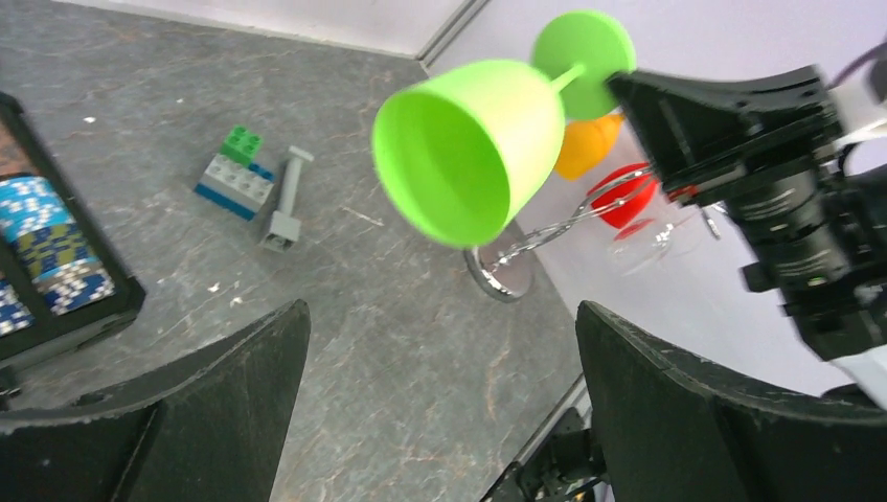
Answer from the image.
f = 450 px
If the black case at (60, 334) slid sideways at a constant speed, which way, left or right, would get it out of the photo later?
right
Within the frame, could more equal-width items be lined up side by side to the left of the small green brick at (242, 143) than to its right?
no
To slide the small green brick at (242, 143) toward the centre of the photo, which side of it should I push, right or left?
left
